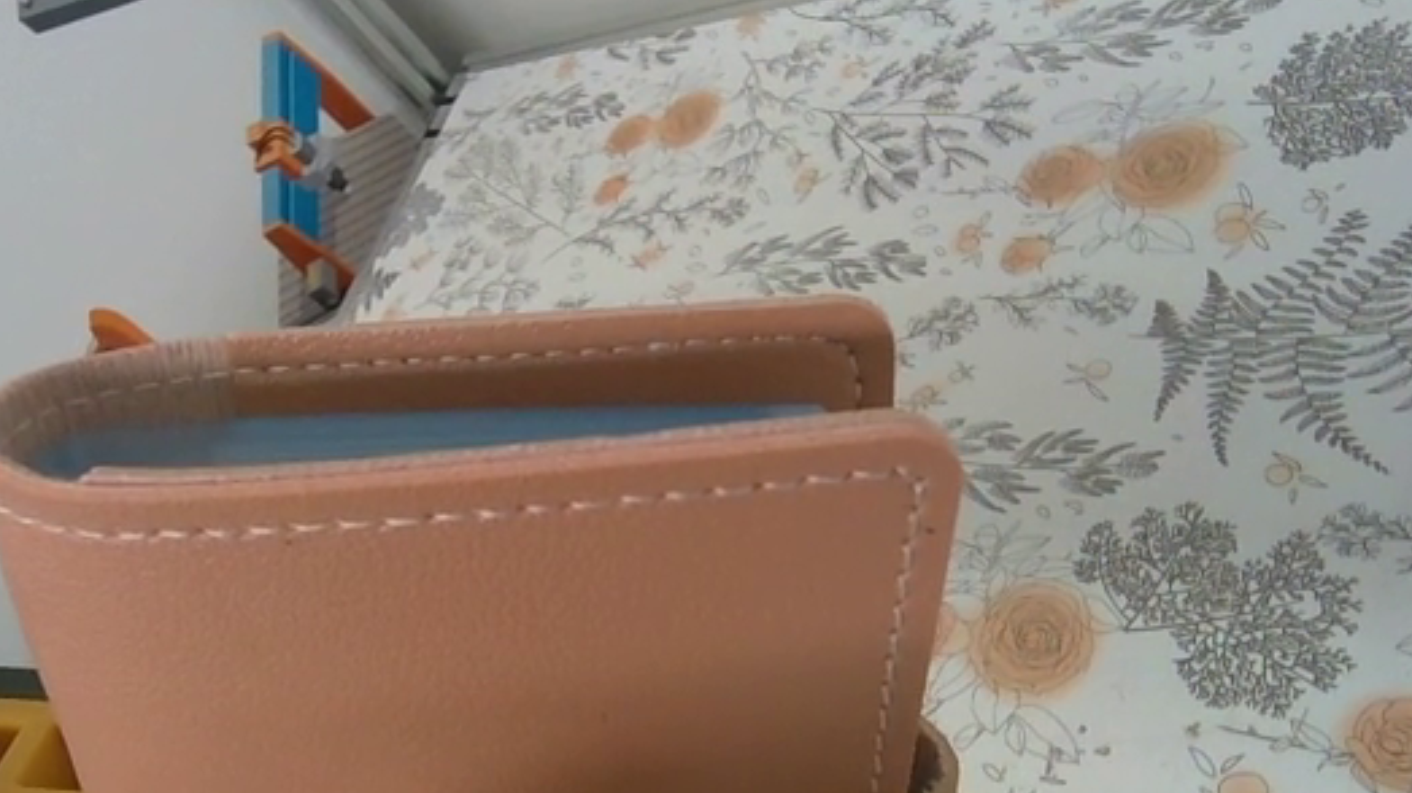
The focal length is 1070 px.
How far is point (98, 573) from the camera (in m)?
0.073
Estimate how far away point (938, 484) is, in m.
0.069
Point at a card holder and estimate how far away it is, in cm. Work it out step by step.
Location: (403, 683)
Endpoints: (17, 607), (932, 624)
Size in pixels = √((932 - 17)² + (624 - 607)²) = 915 px
Real size ≈ 6.8 cm
Depth = focal length · real size / size in pixels = 1070 · 6.8 / 915 = 8.0 cm
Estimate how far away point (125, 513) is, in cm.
7.0
